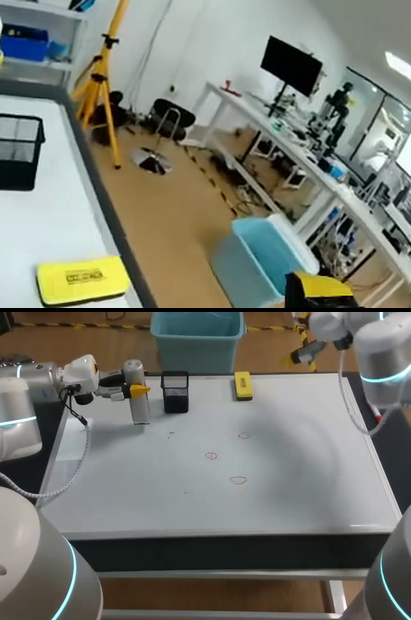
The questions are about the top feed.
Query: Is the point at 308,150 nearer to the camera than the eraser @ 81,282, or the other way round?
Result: the eraser @ 81,282
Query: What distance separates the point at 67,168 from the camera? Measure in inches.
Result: 16.9 in
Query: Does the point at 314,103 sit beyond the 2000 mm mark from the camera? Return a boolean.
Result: true
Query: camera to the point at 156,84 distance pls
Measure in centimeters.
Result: 280.2 cm
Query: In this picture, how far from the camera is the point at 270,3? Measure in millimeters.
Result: 3039 mm
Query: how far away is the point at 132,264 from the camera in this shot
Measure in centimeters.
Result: 34.3 cm
